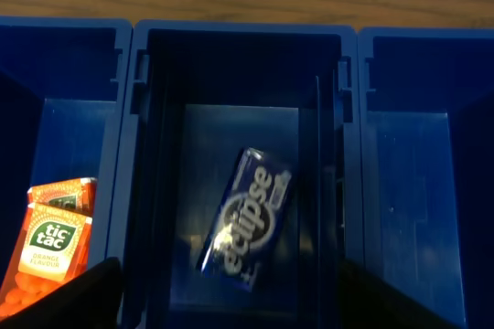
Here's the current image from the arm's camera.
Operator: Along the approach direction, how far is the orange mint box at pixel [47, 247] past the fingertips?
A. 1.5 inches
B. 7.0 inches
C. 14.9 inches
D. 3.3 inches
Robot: A.
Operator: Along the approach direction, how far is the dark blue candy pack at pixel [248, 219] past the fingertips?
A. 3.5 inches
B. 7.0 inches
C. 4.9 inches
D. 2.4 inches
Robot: D.
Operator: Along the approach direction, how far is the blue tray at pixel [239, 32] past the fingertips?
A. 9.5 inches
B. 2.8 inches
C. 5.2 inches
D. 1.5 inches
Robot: B.
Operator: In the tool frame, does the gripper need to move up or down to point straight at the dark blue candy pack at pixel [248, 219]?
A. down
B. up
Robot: A.
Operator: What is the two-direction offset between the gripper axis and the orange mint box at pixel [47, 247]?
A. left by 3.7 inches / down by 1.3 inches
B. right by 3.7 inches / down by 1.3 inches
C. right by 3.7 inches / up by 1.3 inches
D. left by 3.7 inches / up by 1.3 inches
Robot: A.
